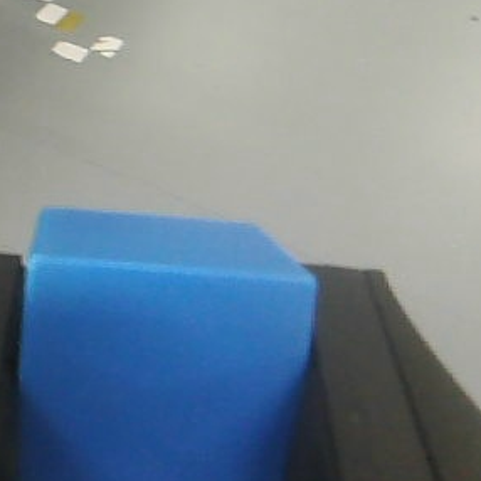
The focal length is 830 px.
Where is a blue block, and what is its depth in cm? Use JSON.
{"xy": [169, 327], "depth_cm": 10.1}
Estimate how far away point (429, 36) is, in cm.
175.1
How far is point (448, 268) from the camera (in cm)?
137.4
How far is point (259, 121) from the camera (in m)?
1.566
